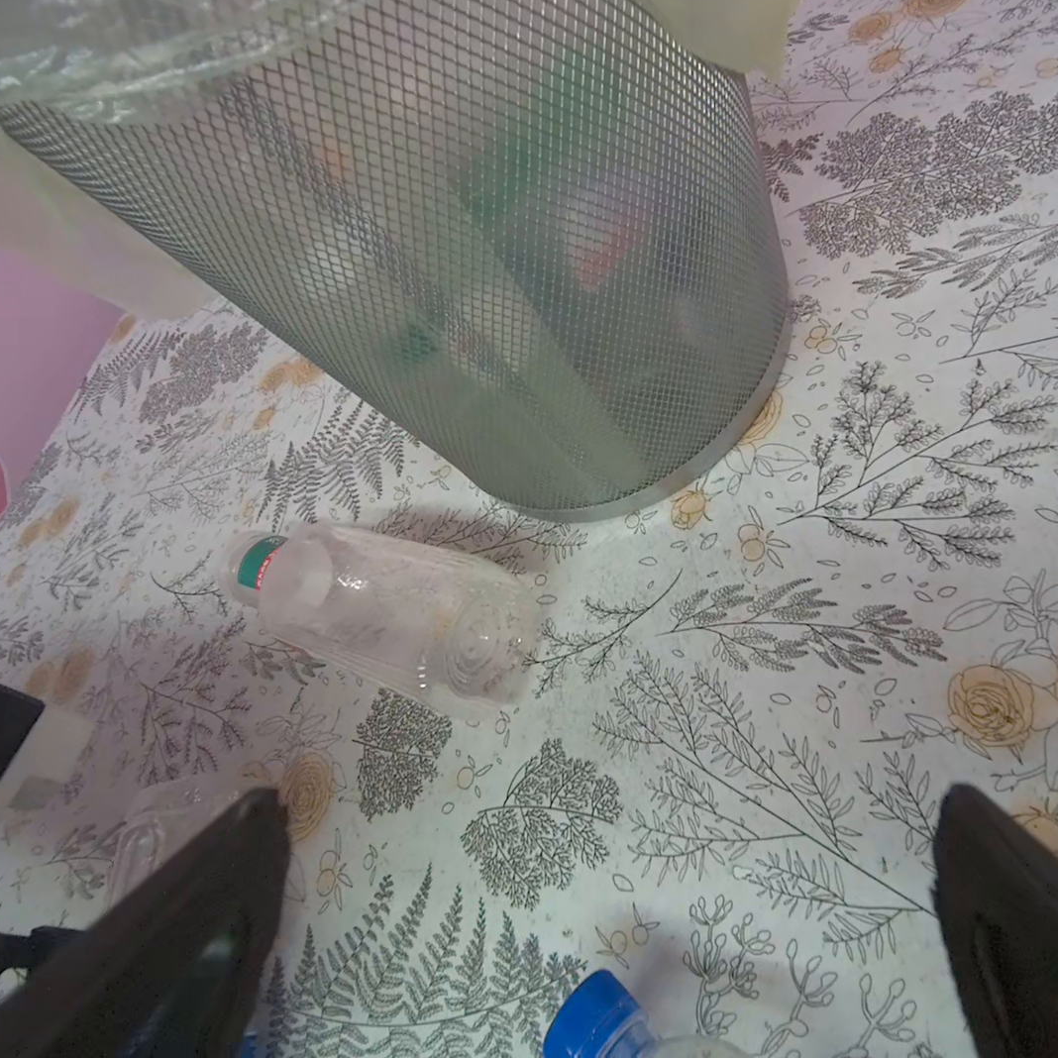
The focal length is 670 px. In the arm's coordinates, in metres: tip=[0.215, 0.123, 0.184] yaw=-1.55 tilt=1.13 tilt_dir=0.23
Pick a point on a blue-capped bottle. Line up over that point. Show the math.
Blue-capped bottle: pixel (592, 1014)
Where the gripper would land: (827, 911)
Error right in the picture ≈ -0.069 m
Error up in the picture ≈ -0.027 m
Picture right, in the arm's axes = (cos(yaw), sin(yaw)) = (cos(-1.55), sin(-1.55)) = (0.021, -1.000)
Picture up, in the arm's axes = (-sin(yaw), cos(yaw)) = (1.000, 0.021)
Move = error right · picture right + error up · picture up = -0.069 · (0.021, -1.000) + (-0.027) · (1.000, 0.021) = (-0.028, 0.068) m
New position = tip + move = (0.215, 0.123) + (-0.028, 0.068) = (0.187, 0.191) m
Length of the move = √((-0.028)² + 0.068²) = 0.074 m
Already lined up (within 0.02 m)? 0.074 ≥ 0.02, so no
